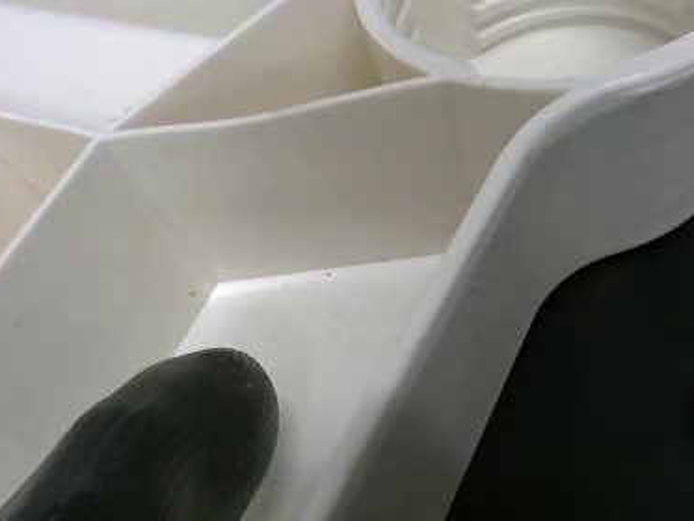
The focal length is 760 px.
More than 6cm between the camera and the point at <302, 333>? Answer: yes
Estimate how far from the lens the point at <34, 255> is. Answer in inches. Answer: 4.5in, roughly.
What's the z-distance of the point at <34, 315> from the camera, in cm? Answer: I'd say 11.4cm.
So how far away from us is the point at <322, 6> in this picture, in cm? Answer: 12.5cm, roughly.
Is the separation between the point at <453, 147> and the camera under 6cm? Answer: no
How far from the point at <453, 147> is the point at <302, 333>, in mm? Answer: Straight line: 42mm.
